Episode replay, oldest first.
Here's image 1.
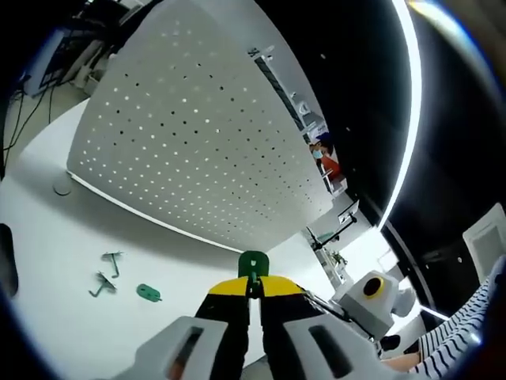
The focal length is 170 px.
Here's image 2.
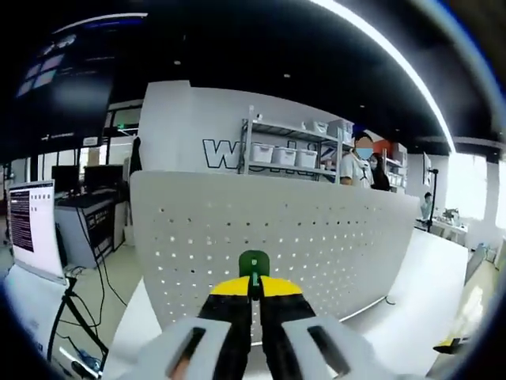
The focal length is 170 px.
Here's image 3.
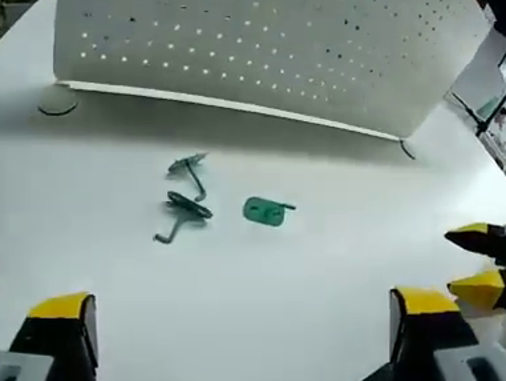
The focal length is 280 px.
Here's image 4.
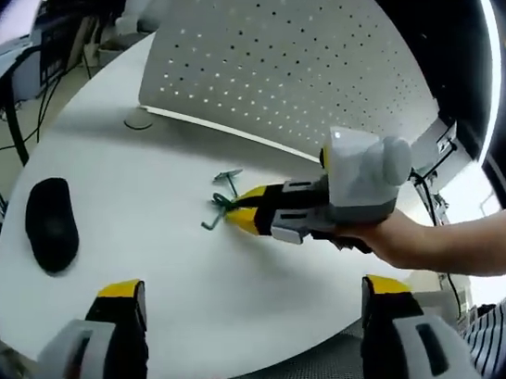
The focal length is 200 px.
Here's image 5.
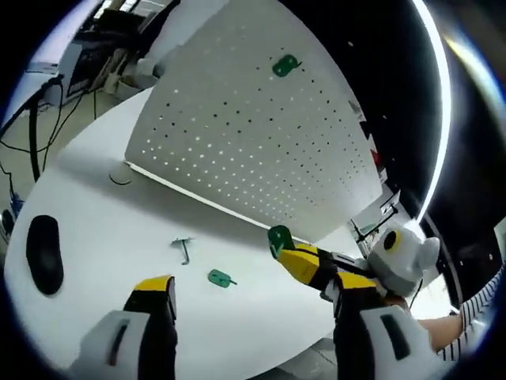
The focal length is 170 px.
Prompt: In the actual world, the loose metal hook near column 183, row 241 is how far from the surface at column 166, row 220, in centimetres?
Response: 5.4

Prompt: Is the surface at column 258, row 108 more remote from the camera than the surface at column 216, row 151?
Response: No

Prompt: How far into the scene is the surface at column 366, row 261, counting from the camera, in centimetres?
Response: 17.5

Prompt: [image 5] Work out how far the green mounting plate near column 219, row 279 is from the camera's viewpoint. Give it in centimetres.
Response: 26.5

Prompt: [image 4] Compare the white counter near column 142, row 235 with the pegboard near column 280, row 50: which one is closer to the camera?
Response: white counter

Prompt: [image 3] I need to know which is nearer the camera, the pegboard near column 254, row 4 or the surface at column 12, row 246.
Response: surface at column 12, row 246

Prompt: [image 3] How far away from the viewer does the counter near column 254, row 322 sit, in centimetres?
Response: 21.7

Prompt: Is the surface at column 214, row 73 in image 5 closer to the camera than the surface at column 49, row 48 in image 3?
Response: Yes

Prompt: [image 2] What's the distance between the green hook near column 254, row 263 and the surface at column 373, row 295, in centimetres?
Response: 50.9

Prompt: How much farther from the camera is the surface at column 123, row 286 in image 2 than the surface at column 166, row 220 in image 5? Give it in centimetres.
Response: 88.7

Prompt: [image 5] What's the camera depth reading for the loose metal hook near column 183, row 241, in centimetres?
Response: 25.7

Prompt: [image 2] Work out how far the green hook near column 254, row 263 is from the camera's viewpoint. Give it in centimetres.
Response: 12.1

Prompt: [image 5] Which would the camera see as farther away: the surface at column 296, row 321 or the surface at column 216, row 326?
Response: surface at column 296, row 321

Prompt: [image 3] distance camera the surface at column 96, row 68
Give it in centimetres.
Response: 27.3

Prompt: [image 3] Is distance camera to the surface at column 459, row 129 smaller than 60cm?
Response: No

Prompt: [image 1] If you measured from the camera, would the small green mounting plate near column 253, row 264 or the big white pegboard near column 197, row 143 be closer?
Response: small green mounting plate

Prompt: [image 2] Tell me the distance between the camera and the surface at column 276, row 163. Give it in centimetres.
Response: 228.8

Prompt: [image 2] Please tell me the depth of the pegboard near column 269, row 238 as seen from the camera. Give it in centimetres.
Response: 23.4

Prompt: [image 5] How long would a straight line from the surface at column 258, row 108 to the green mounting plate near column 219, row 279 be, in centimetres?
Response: 29.7

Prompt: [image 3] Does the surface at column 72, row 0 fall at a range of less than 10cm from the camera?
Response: No

